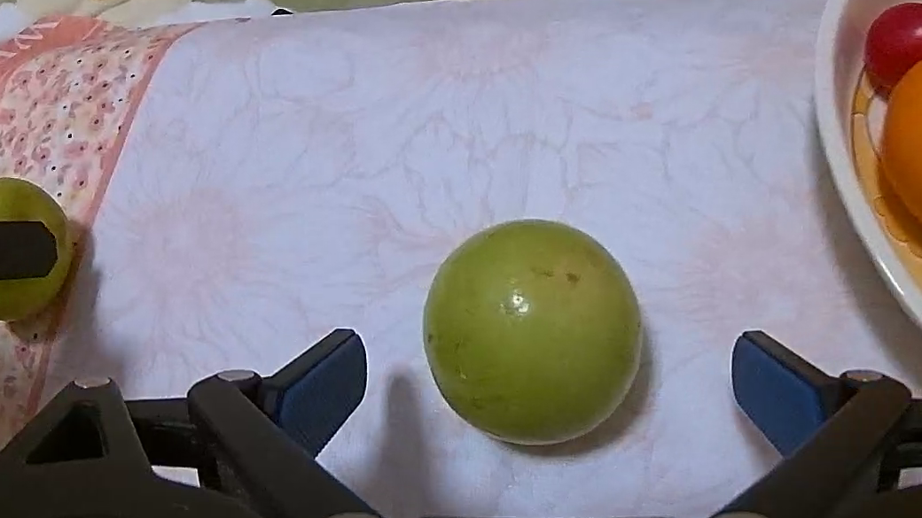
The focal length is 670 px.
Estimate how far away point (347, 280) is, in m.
0.20
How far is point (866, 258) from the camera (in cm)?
18.6
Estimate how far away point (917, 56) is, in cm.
18.8
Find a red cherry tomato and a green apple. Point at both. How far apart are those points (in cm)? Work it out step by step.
Red cherry tomato: pixel (912, 31), depth: about 19.0 cm
Green apple: pixel (533, 331), depth: about 13.8 cm
Gap in the image plane: about 14.8 cm
Depth gap = 19.0 - 13.8 = 5.2 cm
Straight-line distance = sqrt(gap in the image plane^2 + depth gap^2) = sqrt(14.8^2 + 5.2^2) = 15.7 cm
